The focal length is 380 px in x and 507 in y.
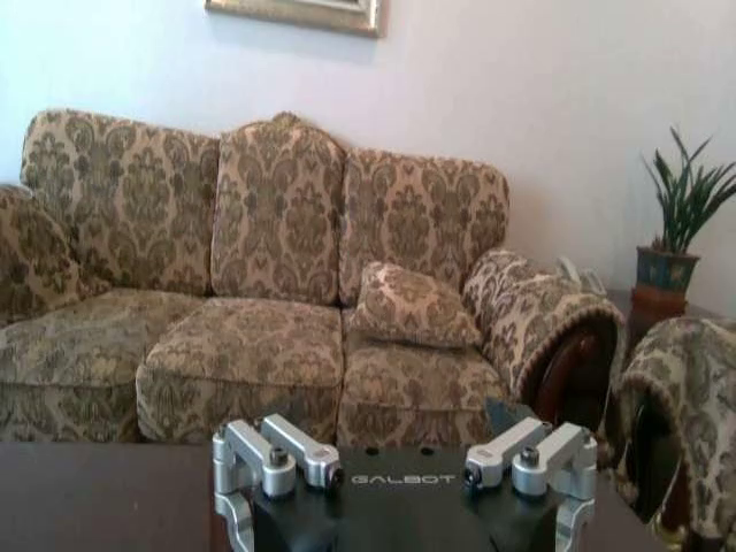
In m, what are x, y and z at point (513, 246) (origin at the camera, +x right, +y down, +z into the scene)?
(0.741, -0.136, 1.955)

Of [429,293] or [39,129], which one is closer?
[429,293]

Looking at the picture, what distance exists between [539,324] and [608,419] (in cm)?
33.5

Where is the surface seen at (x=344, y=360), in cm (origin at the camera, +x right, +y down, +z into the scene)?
(-8.8, 18.9, 118.5)

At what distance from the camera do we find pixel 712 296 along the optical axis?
7.089 feet

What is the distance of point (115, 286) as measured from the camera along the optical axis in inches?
57.82

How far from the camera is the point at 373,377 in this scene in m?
1.076

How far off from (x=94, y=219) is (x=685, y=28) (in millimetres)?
2863

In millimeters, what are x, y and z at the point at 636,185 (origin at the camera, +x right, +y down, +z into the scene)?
(1437, -388, 2014)

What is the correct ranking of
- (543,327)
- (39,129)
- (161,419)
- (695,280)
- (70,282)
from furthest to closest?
(695,280) → (39,129) → (70,282) → (543,327) → (161,419)

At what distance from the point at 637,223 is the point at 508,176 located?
30.80 inches

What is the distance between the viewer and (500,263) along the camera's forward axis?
1.482m

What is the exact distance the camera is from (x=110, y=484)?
56.3 centimetres

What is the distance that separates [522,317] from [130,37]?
74.36 inches

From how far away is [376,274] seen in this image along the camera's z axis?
55.02 inches

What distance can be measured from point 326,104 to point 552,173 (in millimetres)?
1202

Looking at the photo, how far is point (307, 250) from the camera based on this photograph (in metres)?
1.566

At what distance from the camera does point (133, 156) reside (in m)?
1.489

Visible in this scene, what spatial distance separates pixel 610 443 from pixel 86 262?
193.0cm

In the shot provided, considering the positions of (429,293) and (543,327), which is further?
(429,293)

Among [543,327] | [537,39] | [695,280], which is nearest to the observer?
[543,327]

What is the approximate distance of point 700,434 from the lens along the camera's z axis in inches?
34.41

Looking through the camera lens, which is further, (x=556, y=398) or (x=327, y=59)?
(x=327, y=59)
